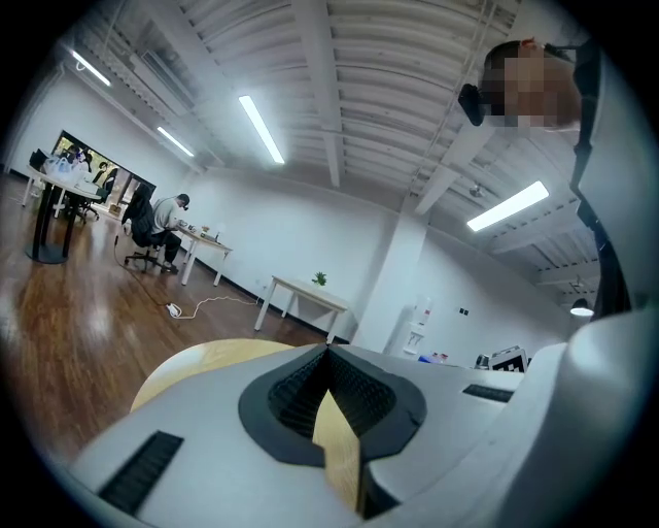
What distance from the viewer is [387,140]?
165.8 centimetres

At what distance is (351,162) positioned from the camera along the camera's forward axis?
231.4cm

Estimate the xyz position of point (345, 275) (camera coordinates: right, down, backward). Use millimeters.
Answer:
(305, 191, -2577)

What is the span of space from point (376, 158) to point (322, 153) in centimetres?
93.6

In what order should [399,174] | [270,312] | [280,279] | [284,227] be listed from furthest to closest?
[284,227], [270,312], [399,174], [280,279]

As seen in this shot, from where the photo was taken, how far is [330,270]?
2622 millimetres

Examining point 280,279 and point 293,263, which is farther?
point 293,263

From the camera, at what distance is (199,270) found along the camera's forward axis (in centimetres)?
261.9

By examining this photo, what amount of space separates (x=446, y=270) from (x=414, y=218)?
41.80 inches

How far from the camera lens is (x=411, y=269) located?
2259 mm

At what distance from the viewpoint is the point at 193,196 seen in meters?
3.336

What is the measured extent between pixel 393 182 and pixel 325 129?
140.7 cm

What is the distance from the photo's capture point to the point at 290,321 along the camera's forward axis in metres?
2.557

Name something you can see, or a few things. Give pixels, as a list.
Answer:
- tabletop (196, 366)

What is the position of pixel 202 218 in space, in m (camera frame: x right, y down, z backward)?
(-3.084, -1.148, -3.178)

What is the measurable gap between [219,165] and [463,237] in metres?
5.854

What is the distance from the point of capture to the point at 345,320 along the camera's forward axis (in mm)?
2497
